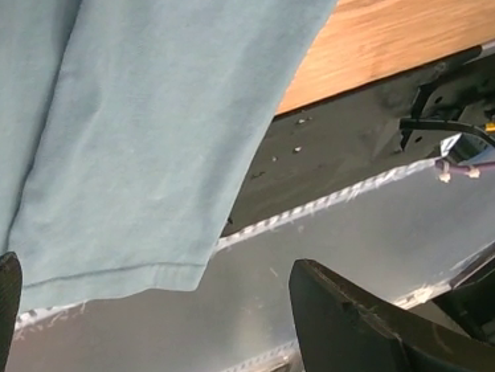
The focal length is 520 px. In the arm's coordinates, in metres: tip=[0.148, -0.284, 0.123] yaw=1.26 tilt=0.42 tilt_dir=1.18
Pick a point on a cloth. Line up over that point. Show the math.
Cloth: at (65, 57)
Spot straight below the gripper: (50, 48)
Offset right in the picture ≈ 0.005 m
Offset up in the picture ≈ -0.002 m
Picture right, in the arm's axes = (cos(yaw), sin(yaw)) = (cos(1.26), sin(1.26)) = (0.306, 0.952)
Picture up, in the arm's axes = (-sin(yaw), cos(yaw)) = (-0.952, 0.306)
Move = offset right × picture right + offset up × picture up = 0.005 × (0.306, 0.952) + (-0.002) × (-0.952, 0.306) = (0.003, 0.004) m
Goal = tip + move = (0.148, -0.284) + (0.003, 0.004) = (0.151, -0.280) m
Length of the move = √(0.003² + 0.004²) = 0.005 m
Lined up to begin with (within 0.02 m)? 0.005 < 0.02, so yes
